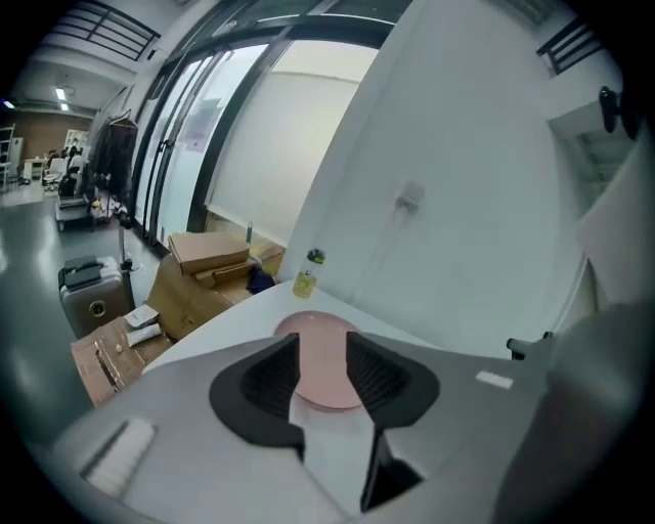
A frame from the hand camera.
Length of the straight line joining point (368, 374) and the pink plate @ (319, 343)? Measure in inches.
Point (368, 374) and the pink plate @ (319, 343) sit about 12.2 in from each other.
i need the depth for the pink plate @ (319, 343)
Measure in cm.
The z-distance from the camera to the pink plate @ (319, 343) is 35.9 cm.
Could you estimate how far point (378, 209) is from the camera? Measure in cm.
From the viewpoint of this photo, point (378, 209) is 56.0 cm away.
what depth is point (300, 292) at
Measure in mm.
The z-distance from the camera to point (300, 292) is 518 mm.
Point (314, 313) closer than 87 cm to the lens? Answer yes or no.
Yes
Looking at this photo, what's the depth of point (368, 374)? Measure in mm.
The range from the camera to point (368, 374) is 84 mm.
